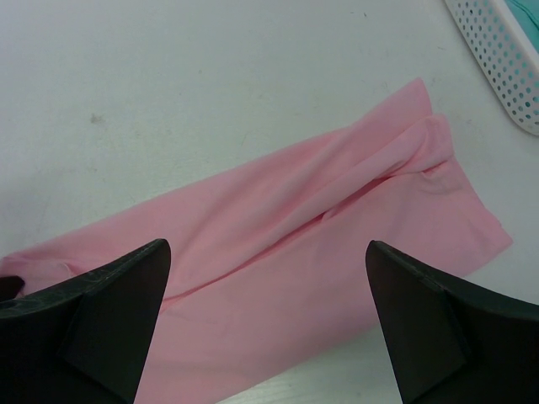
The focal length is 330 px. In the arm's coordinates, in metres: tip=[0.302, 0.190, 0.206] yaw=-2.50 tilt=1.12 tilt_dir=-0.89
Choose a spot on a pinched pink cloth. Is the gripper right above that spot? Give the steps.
Pinched pink cloth: at (268, 236)
Spot straight below the gripper: (280, 267)
Gap right in the image ~ -0.013 m
Gap up in the image ~ 0.032 m
Image right, in the arm's axes = (cos(yaw), sin(yaw)) = (cos(-2.50), sin(-2.50)) = (-0.801, -0.598)
Image up, in the arm's axes = (-sin(yaw), cos(yaw)) = (0.598, -0.801)
Move = gap right * image right + gap up * image up = -0.013 * (-0.801, -0.598) + 0.032 * (0.598, -0.801) = (0.030, -0.018) m
Goal = tip + move = (0.302, 0.190) + (0.030, -0.018) = (0.332, 0.172) m
Distance to move = sqrt(0.030**2 + (-0.018)**2) = 0.035 m
Lined up (within 0.02 m)? 0.035 >= 0.02, so no
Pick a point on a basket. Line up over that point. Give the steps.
Basket: at (506, 55)
Spot straight below the gripper: (280, 267)
Gap right in the image ~ 0.237 m
Gap up in the image ~ 0.211 m
Image right, in the arm's axes = (cos(yaw), sin(yaw)) = (cos(-2.50), sin(-2.50)) = (-0.801, -0.598)
Image up, in the arm's axes = (-sin(yaw), cos(yaw)) = (0.598, -0.801)
Move = gap right * image right + gap up * image up = 0.237 * (-0.801, -0.598) + 0.211 * (0.598, -0.801) = (-0.064, -0.311) m
Goal = tip + move = (0.302, 0.190) + (-0.064, -0.311) = (0.238, -0.121) m
Distance to move = sqrt((-0.064)**2 + (-0.311)**2) = 0.318 m
Already lined up (within 0.02 m)? 0.318 >= 0.02, so no
